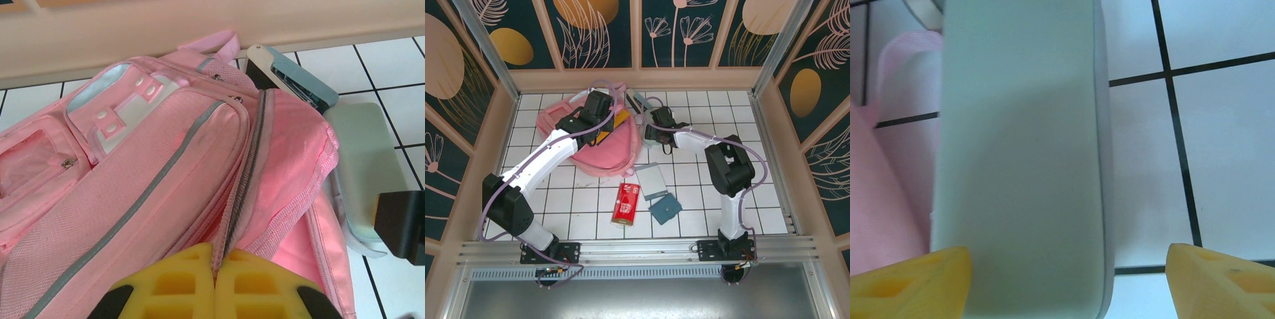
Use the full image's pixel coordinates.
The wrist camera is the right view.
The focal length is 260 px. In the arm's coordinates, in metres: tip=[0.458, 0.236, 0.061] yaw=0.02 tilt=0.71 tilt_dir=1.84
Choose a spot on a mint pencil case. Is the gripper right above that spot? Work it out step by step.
Mint pencil case: pixel (1019, 153)
Spot straight below the gripper: (1069, 257)
Offset right in the image: about -0.019 m
Offset up in the image: about 0.039 m
Image right, in the arm's axes = (cos(yaw), sin(yaw)) = (cos(0.02), sin(0.02)) = (1.000, 0.020)
Image up, in the arm's axes = (-sin(yaw), cos(yaw)) = (-0.020, 1.000)
Move = offset right * image right + offset up * image up = -0.019 * (1.000, 0.020) + 0.039 * (-0.020, 1.000) = (-0.020, 0.039) m
Goal = tip + move = (0.458, 0.236) + (-0.020, 0.039) = (0.438, 0.275) m
Distance to move = sqrt((-0.020)^2 + 0.039^2) = 0.044 m
Lined up (within 0.02 m)? 0.044 >= 0.02, so no
